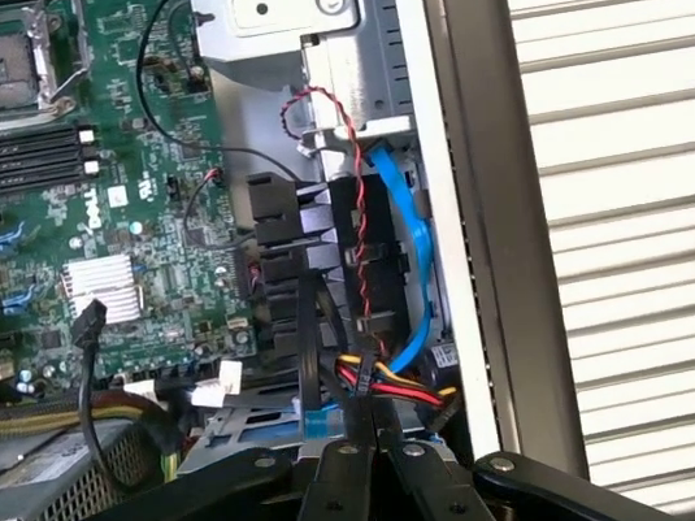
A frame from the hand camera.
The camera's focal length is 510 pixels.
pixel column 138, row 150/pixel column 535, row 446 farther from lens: pixel column 138, row 150
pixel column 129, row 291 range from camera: 0.339 m
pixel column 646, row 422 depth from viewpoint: 0.395 m
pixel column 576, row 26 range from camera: 0.388 m
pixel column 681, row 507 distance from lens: 0.390 m
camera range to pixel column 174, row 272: 0.347 m
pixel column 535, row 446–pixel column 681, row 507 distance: 0.282 m
